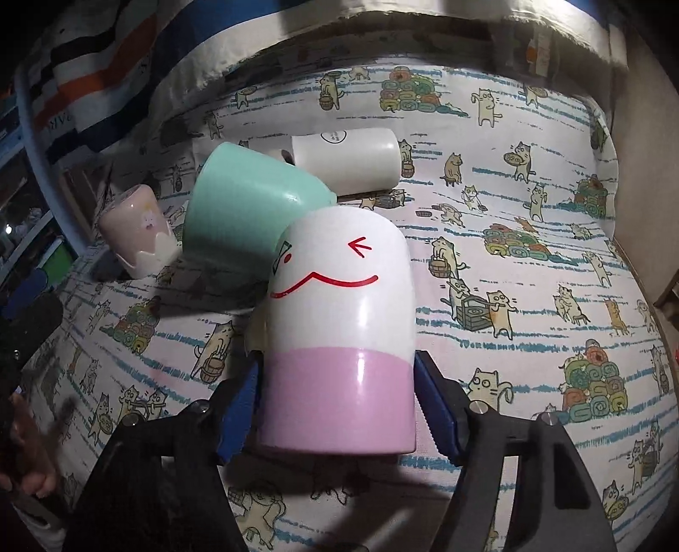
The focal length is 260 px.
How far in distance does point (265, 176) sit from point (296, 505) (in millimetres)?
185

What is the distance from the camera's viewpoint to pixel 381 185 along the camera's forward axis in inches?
10.67

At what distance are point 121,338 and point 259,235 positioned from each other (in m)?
0.196

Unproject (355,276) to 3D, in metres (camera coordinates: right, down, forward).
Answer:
(0.006, -0.004, 0.101)

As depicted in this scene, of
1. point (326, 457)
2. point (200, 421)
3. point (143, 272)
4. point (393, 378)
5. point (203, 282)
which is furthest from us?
point (143, 272)

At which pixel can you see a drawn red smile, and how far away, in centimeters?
[313, 275], 10.2 centimeters

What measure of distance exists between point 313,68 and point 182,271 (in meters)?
0.355

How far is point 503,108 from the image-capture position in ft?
0.701

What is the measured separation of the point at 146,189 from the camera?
222 millimetres

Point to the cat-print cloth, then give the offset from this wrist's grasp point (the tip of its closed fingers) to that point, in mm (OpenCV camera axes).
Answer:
(509, 263), offset (148, -57, 63)

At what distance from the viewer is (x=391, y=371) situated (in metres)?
0.088

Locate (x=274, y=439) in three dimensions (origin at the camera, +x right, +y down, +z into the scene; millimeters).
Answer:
(-22, 53, 77)

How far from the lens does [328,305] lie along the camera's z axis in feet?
0.310

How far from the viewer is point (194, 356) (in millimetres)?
168

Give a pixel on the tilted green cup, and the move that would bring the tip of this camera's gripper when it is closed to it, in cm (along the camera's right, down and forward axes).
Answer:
[246,208], offset (-5.3, -8.0, 0.5)

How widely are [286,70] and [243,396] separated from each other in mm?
474

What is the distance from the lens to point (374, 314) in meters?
0.095

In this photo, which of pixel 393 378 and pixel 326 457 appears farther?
pixel 326 457

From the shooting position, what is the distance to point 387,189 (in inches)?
11.18
